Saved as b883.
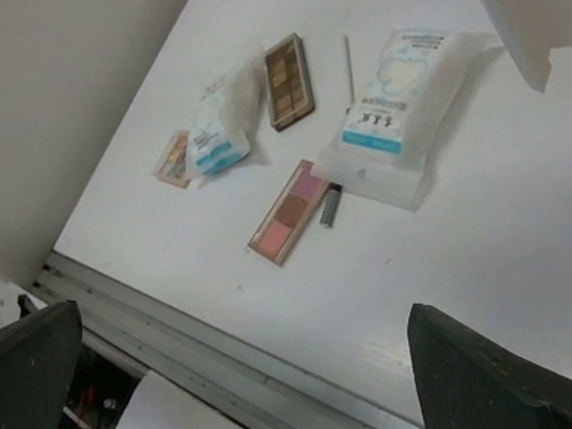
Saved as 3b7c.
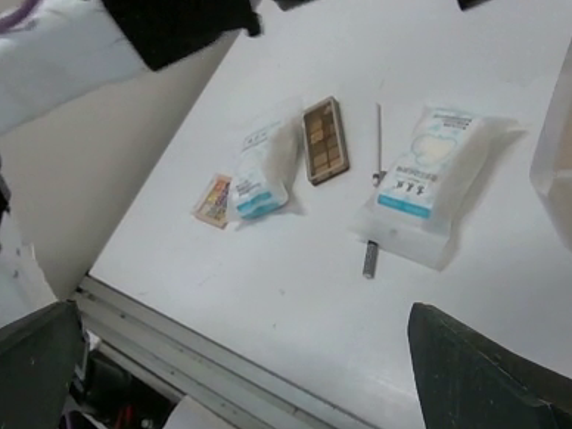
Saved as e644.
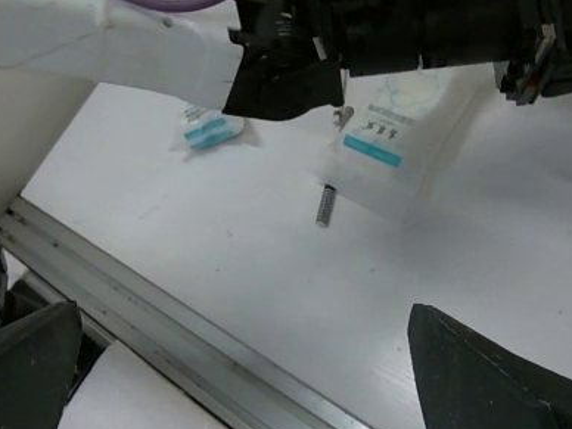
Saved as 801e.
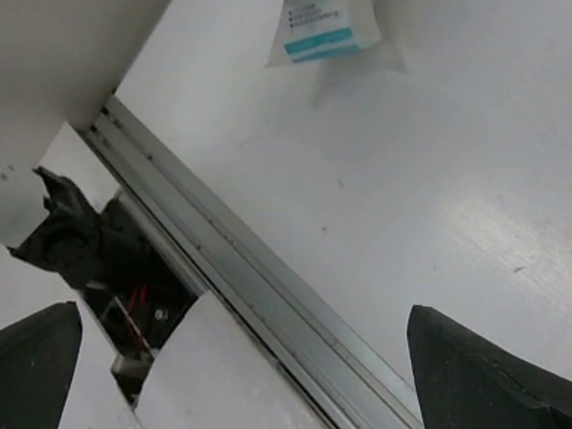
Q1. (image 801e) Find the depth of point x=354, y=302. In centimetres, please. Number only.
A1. 45

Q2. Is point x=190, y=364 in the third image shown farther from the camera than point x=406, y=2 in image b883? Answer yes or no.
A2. no

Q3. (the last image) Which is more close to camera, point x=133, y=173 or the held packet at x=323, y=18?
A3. held packet at x=323, y=18

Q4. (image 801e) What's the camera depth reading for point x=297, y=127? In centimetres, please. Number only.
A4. 54

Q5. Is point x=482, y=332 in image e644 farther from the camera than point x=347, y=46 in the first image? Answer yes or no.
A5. no

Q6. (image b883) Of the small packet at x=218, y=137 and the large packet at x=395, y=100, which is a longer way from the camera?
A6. small packet

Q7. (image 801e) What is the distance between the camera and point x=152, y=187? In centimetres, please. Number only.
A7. 65

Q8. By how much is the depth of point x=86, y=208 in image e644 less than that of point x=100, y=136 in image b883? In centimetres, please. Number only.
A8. 20

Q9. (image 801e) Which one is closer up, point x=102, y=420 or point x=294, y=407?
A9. point x=294, y=407

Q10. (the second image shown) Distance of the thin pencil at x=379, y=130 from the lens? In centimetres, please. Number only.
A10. 70

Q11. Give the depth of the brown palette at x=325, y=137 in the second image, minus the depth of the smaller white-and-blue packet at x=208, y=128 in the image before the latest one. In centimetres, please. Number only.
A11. 11

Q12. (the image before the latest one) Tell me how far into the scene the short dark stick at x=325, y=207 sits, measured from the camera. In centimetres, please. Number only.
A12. 54

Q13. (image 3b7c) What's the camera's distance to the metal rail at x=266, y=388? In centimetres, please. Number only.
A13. 60

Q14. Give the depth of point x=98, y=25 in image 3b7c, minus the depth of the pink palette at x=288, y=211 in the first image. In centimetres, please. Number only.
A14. -26

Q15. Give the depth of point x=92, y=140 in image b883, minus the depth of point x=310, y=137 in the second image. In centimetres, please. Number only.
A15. 16

